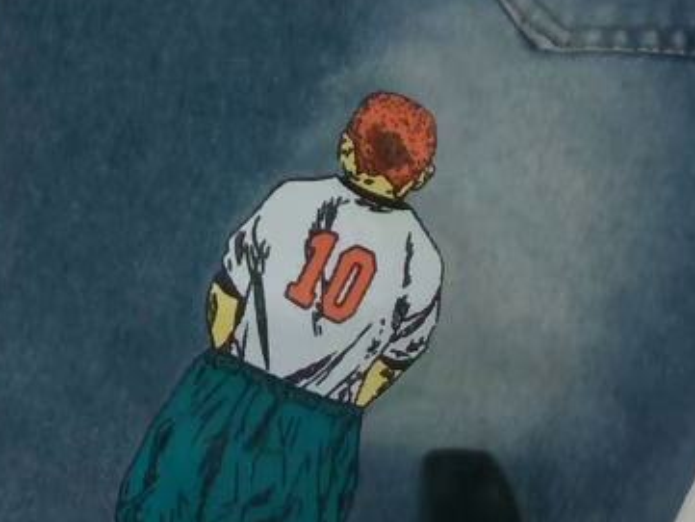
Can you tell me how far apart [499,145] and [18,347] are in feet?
0.495

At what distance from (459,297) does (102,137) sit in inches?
4.46

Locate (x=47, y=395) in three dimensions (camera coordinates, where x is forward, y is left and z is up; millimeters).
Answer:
(333, 86, -39)

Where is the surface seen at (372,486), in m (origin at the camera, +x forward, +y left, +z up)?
(0.342, -0.007, -0.065)

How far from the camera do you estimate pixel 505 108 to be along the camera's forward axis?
0.347 metres

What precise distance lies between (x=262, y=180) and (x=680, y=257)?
12.4 centimetres

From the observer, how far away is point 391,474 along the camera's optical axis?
34.3 cm

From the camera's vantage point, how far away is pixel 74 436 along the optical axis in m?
0.333

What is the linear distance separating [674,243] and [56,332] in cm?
18.1

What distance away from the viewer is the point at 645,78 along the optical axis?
355mm

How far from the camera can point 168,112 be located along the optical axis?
338mm

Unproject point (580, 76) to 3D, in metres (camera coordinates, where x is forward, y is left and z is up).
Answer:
(0.352, -0.068, 0.054)

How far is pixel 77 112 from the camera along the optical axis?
0.336 m

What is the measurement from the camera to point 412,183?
34.5 cm

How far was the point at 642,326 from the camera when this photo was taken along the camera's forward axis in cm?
35.1

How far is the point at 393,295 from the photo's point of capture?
0.344 metres

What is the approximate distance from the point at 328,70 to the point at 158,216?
0.065m

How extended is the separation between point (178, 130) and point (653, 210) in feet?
0.462
